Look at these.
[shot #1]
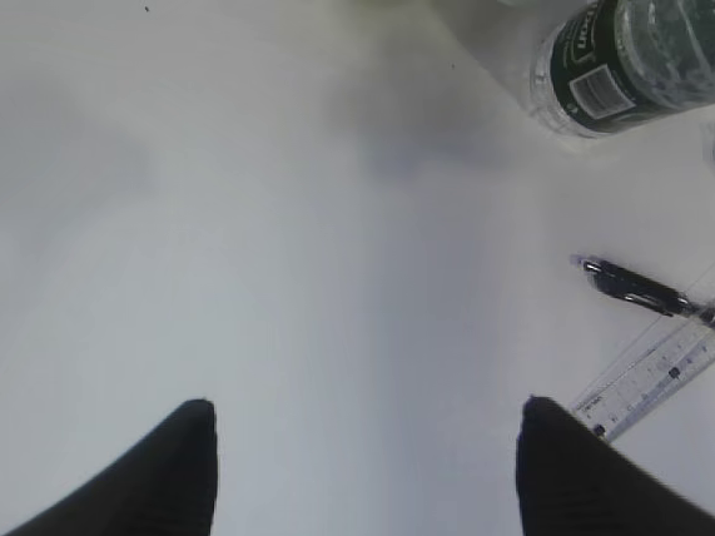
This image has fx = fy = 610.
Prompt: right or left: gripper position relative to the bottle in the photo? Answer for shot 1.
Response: left

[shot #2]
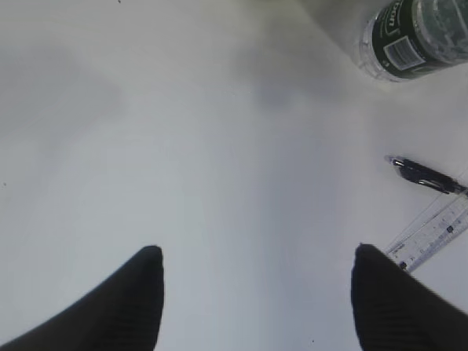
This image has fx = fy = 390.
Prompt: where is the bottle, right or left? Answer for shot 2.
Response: right

